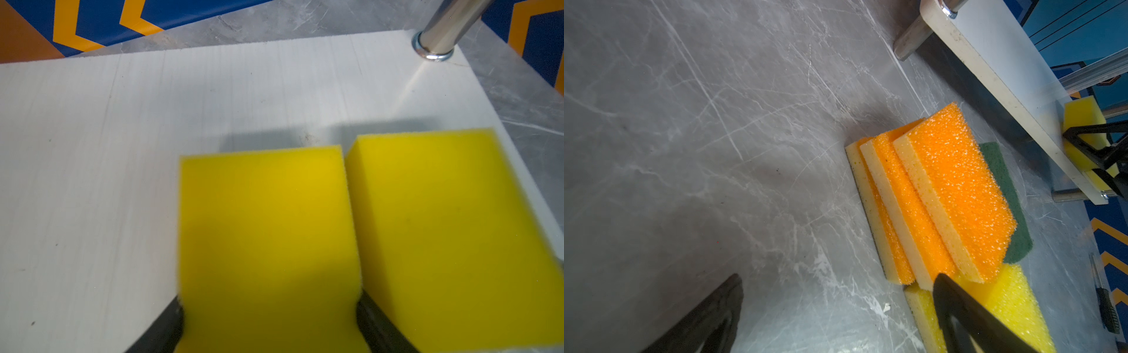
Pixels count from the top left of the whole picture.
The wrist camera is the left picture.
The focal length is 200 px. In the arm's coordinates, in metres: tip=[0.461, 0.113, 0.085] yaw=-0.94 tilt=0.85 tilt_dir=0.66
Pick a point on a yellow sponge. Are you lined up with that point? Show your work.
Yellow sponge: at (268, 228)
Going straight down, the gripper lands at: (272, 284)
Error right in the picture ≈ 0.000 m
Error up in the picture ≈ 0.021 m
Picture right, in the arm's axes = (cos(yaw), sin(yaw)) = (cos(-0.94), sin(-0.94)) = (0.590, -0.808)
Picture up, in the arm's axes = (-sin(yaw), cos(yaw)) = (0.808, 0.590)
Move = error right × picture right + error up × picture up = 0.000 × (0.590, -0.808) + 0.021 × (0.808, 0.590) = (0.017, 0.012) m
New position = tip + move = (0.461, 0.113) + (0.017, 0.012) = (0.478, 0.125) m
Length of the move = √(0.017² + 0.012²) = 0.021 m
Lined up (within 0.02 m)? 0.021 ≥ 0.02, so no
